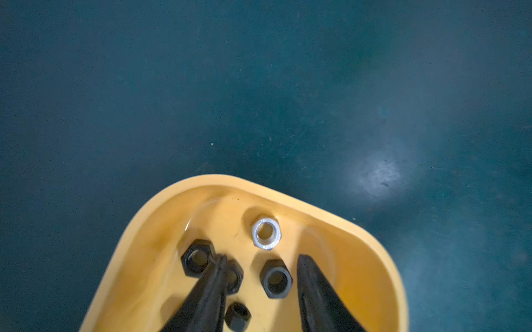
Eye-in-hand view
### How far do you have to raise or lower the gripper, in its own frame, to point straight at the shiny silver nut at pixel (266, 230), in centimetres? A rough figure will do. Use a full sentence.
For the arm to point straight at the shiny silver nut at pixel (266, 230), its up/down shift in the gripper's own frame is 3 cm down.

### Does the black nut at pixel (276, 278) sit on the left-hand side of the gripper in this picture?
Nope

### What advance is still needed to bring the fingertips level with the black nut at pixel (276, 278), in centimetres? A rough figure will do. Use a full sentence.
The approach-axis offset between the TCP and the black nut at pixel (276, 278) is 3 cm.

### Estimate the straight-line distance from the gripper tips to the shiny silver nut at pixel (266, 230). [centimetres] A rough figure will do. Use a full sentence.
Right now, the shiny silver nut at pixel (266, 230) is 6 cm from the gripper tips.

